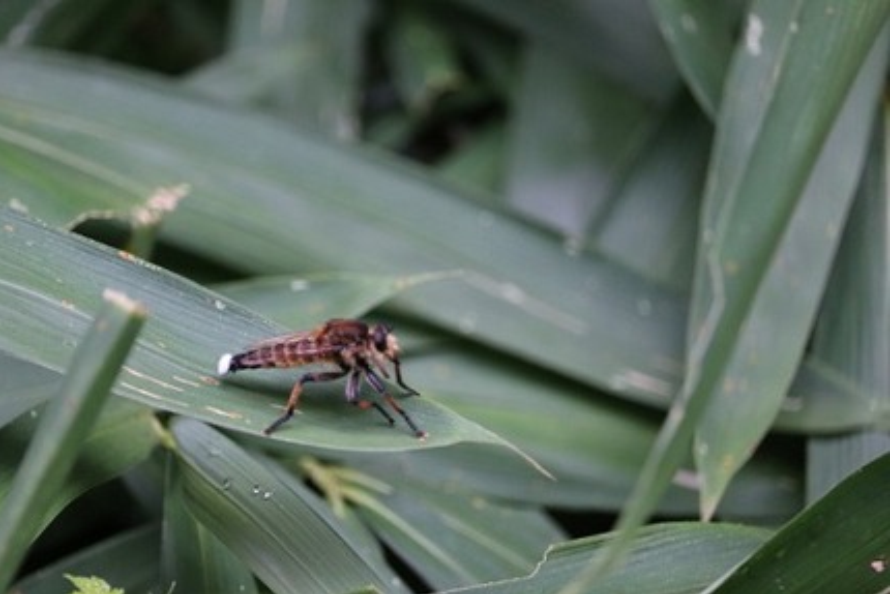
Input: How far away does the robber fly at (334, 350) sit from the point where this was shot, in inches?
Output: Approx. 12.5 inches
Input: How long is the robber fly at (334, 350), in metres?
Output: Approx. 0.029 metres
